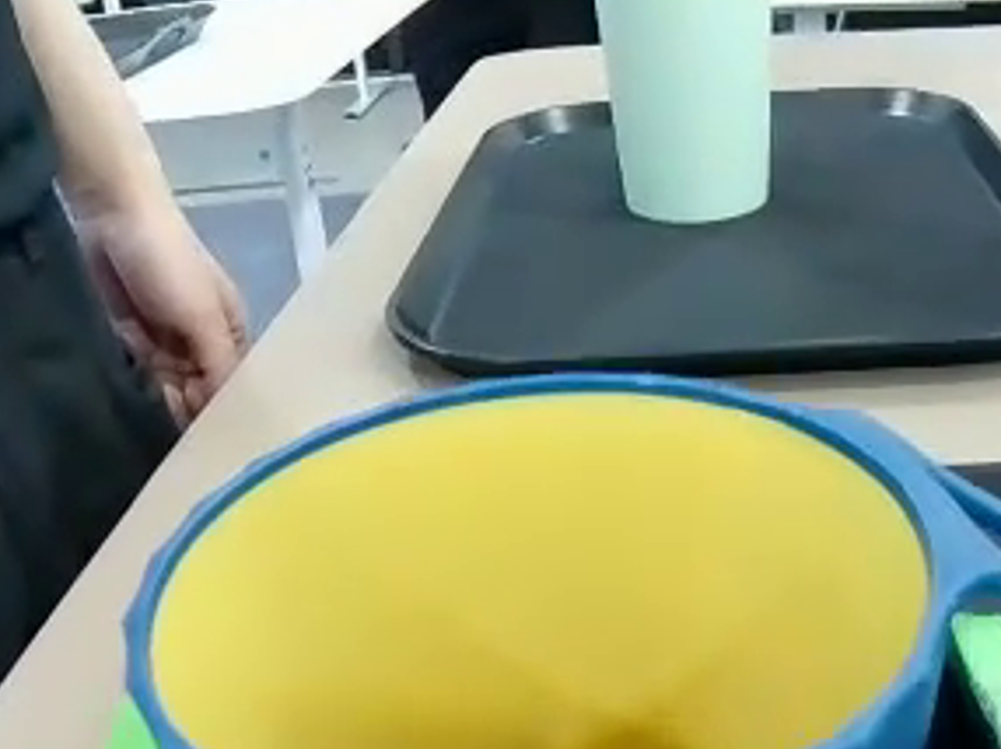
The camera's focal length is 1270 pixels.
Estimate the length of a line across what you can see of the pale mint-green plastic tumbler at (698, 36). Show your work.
Actual span: about 7.1 cm
Endpoints: (603, 36), (768, 36)
Span in the image = 768 - 603 = 165 px
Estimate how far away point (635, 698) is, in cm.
14.4
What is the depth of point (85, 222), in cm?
56.3
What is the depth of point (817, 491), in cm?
12.7
